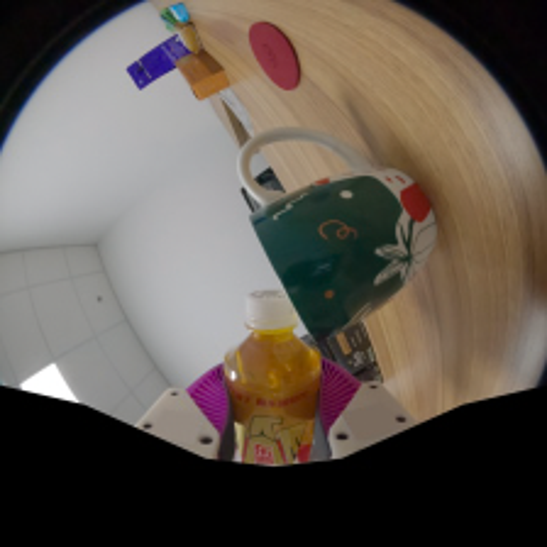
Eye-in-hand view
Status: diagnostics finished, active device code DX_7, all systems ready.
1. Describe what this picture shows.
A gripper with purple fingers holds a small bottle of yellow-orange drink near a green patterned mug on a wooden surface, with a reddish disc and some boxes farther away.
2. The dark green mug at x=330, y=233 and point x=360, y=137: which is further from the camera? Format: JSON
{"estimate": "point x=360, y=137"}
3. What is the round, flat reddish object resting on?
The wooden surface
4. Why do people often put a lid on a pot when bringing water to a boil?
A lid traps heat, so the water boils faster.
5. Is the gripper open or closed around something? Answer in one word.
Closed
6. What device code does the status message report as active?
The active device code is DX_7.
